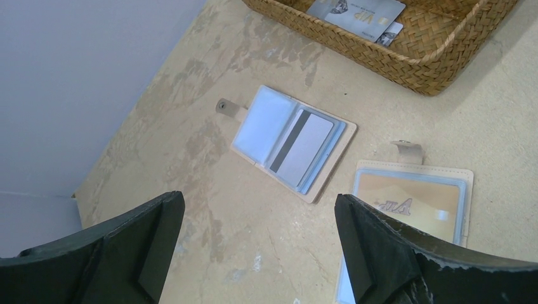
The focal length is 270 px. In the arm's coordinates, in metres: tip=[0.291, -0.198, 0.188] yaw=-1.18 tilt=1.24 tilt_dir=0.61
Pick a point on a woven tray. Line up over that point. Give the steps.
Woven tray: at (408, 66)
Going straight down, the gripper lands at: (357, 223)
Offset right in the picture: about 0.077 m
Offset up in the picture: about 0.128 m
Picture right, in the arm's axes = (cos(yaw), sin(yaw)) = (cos(-1.18), sin(-1.18)) = (0.381, -0.925)
Picture up, in the arm's axes = (-sin(yaw), cos(yaw)) = (0.925, 0.381)
Move = offset right * picture right + offset up * picture up = 0.077 * (0.381, -0.925) + 0.128 * (0.925, 0.381) = (0.148, -0.022) m
Goal = tip + move = (0.291, -0.198) + (0.148, -0.022) = (0.439, -0.220) m
Distance to move = sqrt(0.148^2 + (-0.022)^2) = 0.150 m
Already lined up (within 0.02 m)? 0.150 >= 0.02, so no
